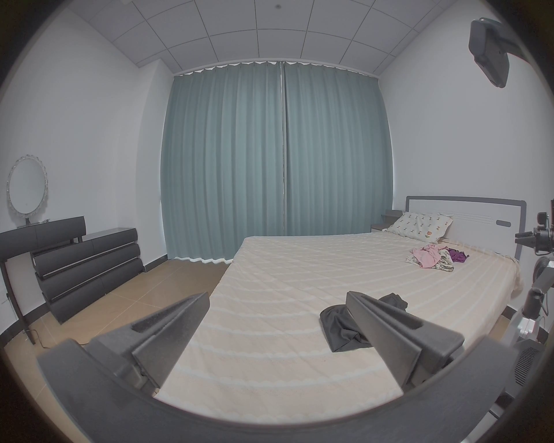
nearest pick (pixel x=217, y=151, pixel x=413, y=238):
pixel x=413, y=238
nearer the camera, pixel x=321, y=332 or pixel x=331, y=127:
pixel x=321, y=332
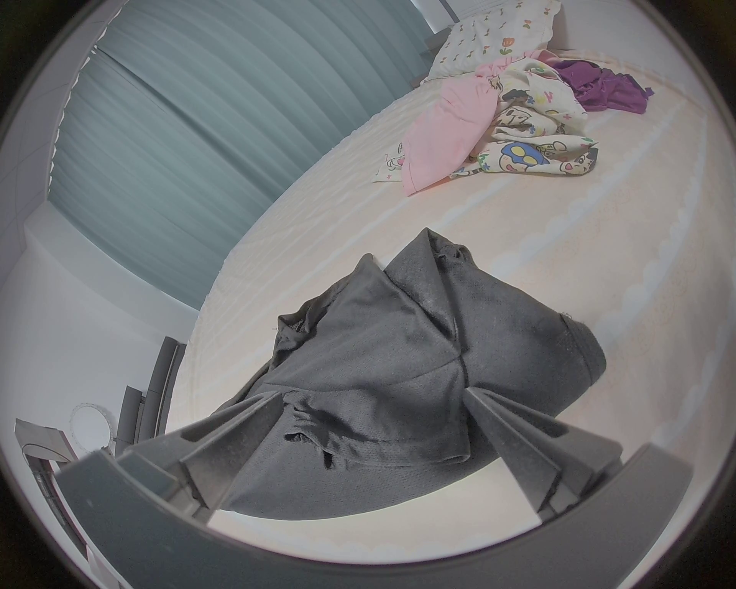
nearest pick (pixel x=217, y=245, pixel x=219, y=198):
pixel x=219, y=198
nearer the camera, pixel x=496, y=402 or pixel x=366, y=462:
pixel x=496, y=402
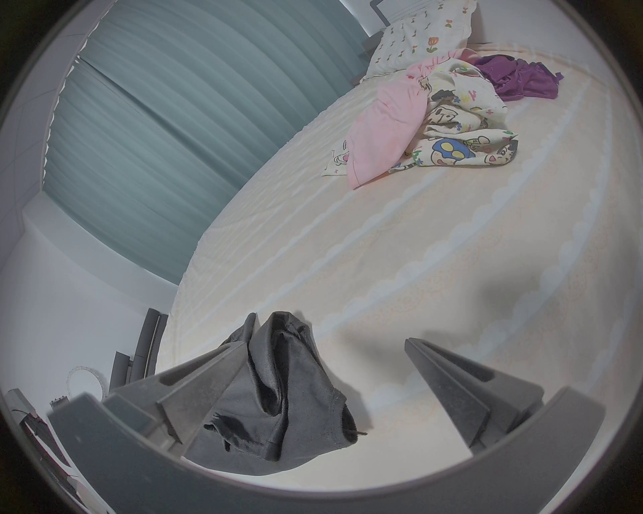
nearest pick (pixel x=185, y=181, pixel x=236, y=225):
pixel x=236, y=225
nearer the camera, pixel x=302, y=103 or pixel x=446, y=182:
pixel x=446, y=182
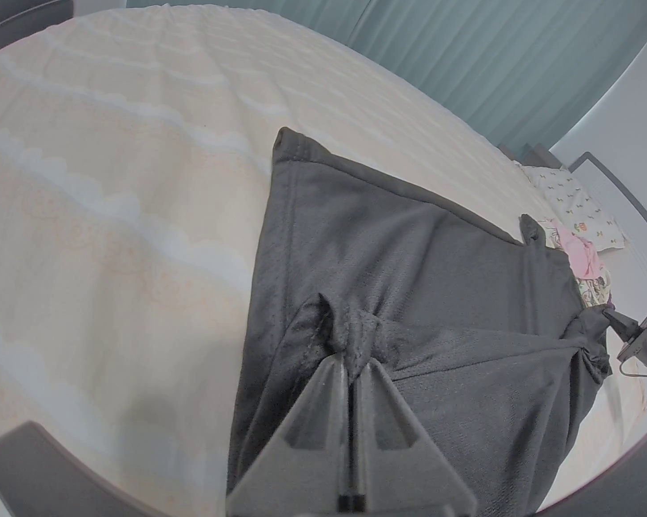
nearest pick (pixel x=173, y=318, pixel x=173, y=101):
pixel x=173, y=318
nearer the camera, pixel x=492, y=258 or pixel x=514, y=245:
pixel x=492, y=258
